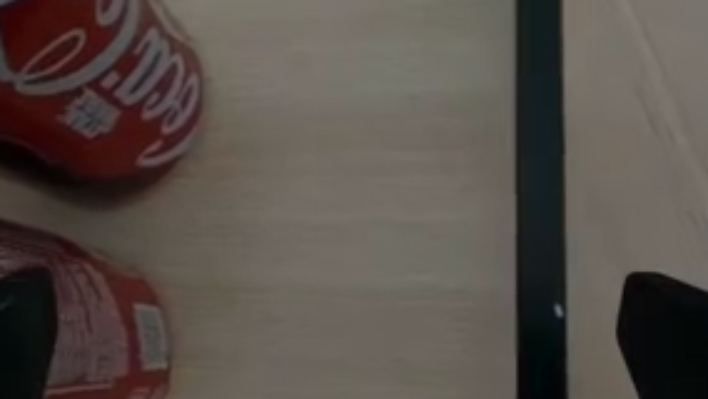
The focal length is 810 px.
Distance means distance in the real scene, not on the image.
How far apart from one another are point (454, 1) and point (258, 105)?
0.06 meters

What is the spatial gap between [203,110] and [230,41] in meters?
0.02

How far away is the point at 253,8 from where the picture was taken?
241 mm

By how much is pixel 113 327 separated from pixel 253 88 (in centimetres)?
8.8

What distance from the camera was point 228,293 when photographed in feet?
0.74

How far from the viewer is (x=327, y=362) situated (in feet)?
0.72

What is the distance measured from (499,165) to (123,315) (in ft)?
0.35

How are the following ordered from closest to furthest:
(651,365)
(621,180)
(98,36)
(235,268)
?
(651,365)
(98,36)
(235,268)
(621,180)

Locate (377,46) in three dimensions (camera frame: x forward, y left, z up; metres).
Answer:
(0.235, -0.006, 0.045)

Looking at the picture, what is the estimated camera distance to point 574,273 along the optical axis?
1.184 feet

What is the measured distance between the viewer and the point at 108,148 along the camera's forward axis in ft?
0.60

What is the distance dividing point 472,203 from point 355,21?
0.207 feet

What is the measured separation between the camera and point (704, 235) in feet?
1.18

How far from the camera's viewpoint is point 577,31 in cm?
38.0

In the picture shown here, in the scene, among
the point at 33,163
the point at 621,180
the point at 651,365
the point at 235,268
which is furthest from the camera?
the point at 621,180

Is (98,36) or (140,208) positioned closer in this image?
(98,36)

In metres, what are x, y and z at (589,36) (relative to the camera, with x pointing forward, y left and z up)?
(0.379, -0.107, 0.075)

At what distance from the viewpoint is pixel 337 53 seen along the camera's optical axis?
0.774 ft

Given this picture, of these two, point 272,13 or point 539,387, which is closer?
point 539,387

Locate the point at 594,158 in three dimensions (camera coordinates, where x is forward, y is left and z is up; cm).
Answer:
(36.9, -10.5, 1.9)

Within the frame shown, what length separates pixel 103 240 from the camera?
233mm

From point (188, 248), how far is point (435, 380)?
78 mm

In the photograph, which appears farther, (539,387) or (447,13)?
(447,13)
